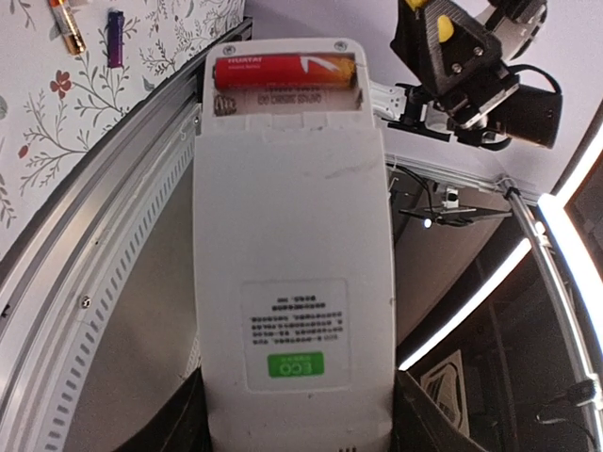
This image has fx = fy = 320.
[request] Where along the depth axis is the metal rail at [85, 217], counting from the camera? In centimetres, please. Just the number.
[reply] 20.2
[request] Let me know the depth of the remote at [292, 282]. In centimetres, please. Just the number.
[reply] 7.9
[request] Tell me which of the spot at [504, 324] and the spot at [105, 12] is more distant from the lens.
[reply] spot at [504, 324]
[request] How far back from the lens is the spot at [81, 140]? In centimetres, please. Just the number.
[reply] 18.2
[request] Could you work out the distance between the spot at [57, 16] and the spot at [520, 282]? In centimetres, please. Just the number.
[reply] 359.1
